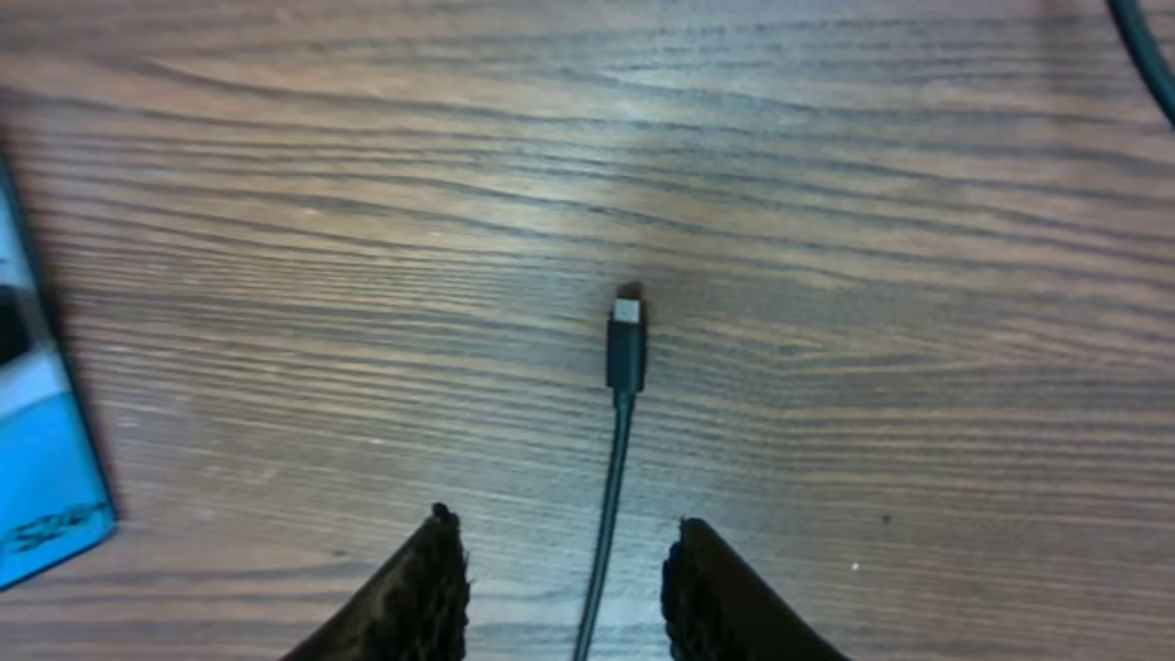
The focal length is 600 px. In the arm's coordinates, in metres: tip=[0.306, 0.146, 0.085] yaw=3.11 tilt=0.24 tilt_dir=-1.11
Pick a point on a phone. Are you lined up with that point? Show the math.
Phone: pixel (55, 492)
Where the gripper would land: (615, 387)
Offset right in the image ≈ -0.197 m
Offset up in the image ≈ -0.047 m
Image right, in the arm's axes = (cos(yaw), sin(yaw)) = (cos(3.11), sin(3.11)) = (-1.000, 0.032)
Image up, in the arm's axes = (-sin(yaw), cos(yaw)) = (-0.032, -1.000)
Move = offset right × image right + offset up × image up = -0.197 × (-1.000, 0.032) + (-0.047) × (-0.032, -1.000) = (0.199, 0.041) m
Goal = tip + move = (0.306, 0.146) + (0.199, 0.041) = (0.505, 0.187) m
Length of the move = √(0.199² + 0.041²) = 0.203 m
Lined up (within 0.02 m)? 0.203 ≥ 0.02, so no
